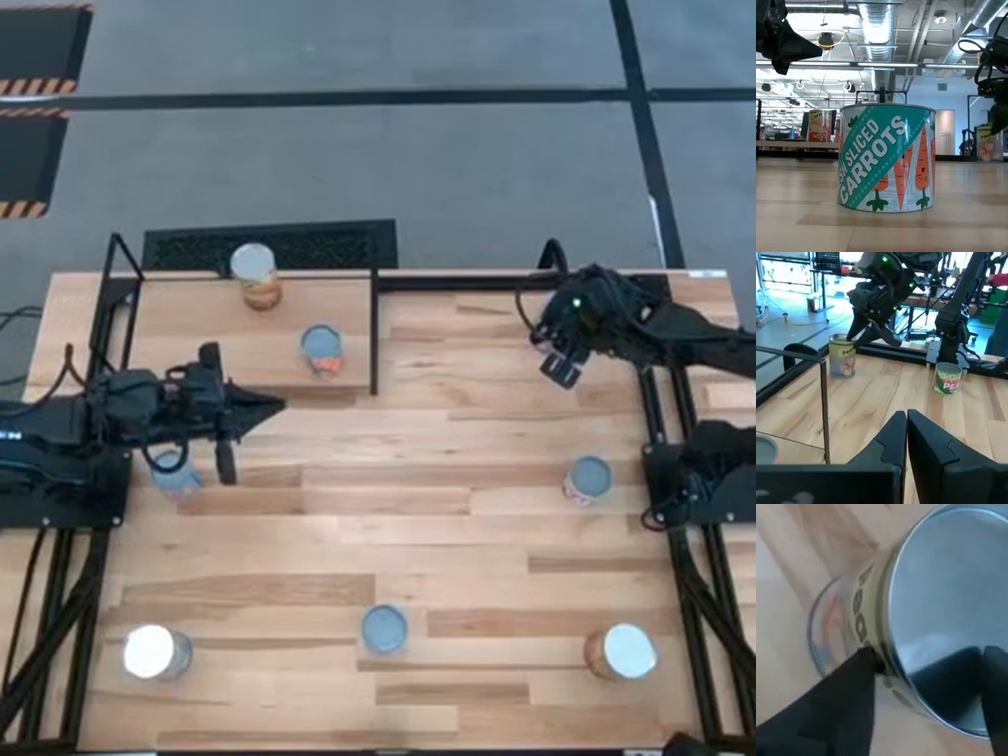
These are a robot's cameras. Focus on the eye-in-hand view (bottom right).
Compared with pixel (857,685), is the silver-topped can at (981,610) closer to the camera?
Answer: No.
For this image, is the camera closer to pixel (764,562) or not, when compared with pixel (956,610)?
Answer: No.
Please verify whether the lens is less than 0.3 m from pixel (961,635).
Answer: Yes.
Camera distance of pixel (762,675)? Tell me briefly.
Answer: From the lens, pixel (762,675) is about 0.189 m away.
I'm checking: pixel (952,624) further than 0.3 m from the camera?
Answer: No.
